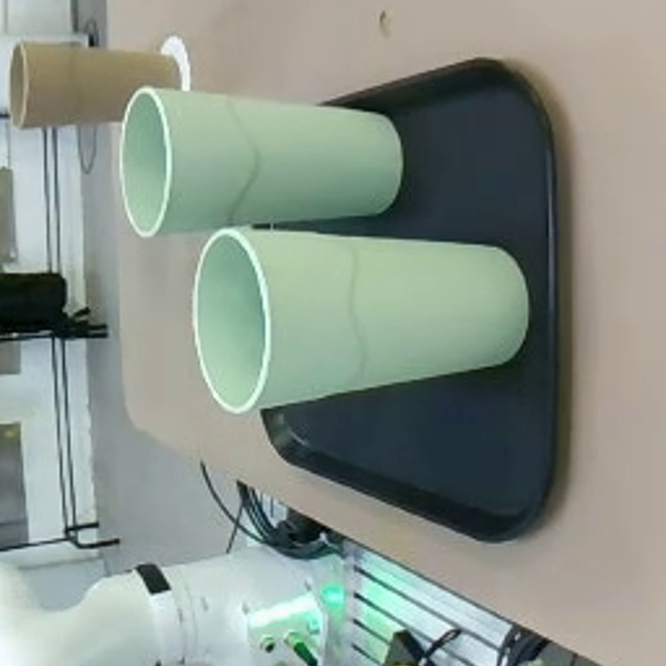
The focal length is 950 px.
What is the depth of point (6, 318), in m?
3.781
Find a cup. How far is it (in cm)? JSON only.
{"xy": [212, 162], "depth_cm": 49.9}
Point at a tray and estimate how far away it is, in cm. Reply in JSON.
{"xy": [453, 453], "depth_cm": 55.3}
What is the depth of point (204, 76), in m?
0.827
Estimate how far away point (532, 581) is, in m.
0.500
